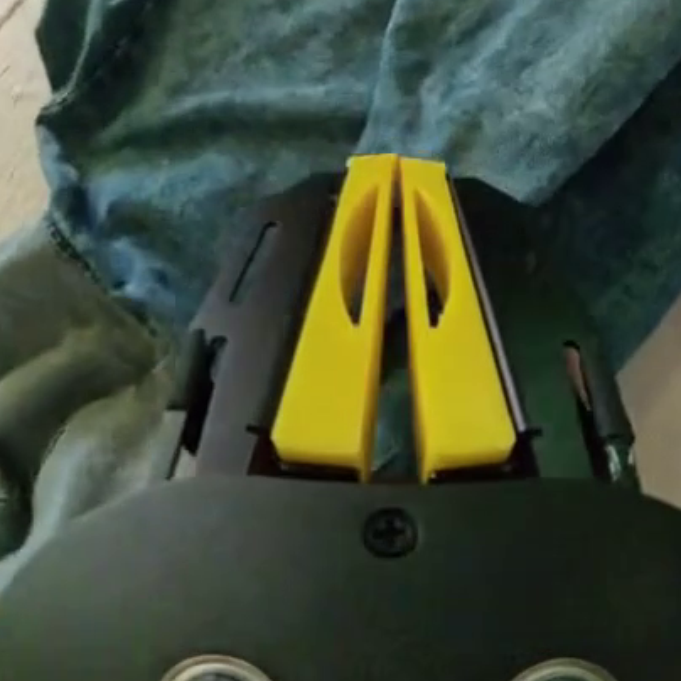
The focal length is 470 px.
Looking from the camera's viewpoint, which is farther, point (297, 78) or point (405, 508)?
point (297, 78)

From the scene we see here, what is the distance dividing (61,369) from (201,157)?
146 millimetres

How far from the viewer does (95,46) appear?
0.820ft

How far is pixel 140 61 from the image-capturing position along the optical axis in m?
0.265

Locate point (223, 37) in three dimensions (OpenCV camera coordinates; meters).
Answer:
(-0.078, -0.177, 0.243)

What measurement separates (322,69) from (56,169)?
17.0cm

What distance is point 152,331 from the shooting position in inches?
9.17

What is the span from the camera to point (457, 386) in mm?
75

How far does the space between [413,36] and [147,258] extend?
17.3cm

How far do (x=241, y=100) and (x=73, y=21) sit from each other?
0.176m

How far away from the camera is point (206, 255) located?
0.757 ft

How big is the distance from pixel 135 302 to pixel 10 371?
13.2cm

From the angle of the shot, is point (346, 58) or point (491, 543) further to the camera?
point (346, 58)

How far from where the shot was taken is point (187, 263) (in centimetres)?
23.5

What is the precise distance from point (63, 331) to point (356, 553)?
250mm

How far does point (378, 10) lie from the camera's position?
0.205 m

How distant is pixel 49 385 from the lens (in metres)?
0.259

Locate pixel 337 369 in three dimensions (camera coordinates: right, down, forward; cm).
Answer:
(0.0, 0.5, 7.8)

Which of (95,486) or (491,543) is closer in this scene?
(491,543)

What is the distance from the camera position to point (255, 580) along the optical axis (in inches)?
2.18

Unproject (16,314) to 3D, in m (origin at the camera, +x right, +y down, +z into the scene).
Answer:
(-0.190, 0.000, 0.250)
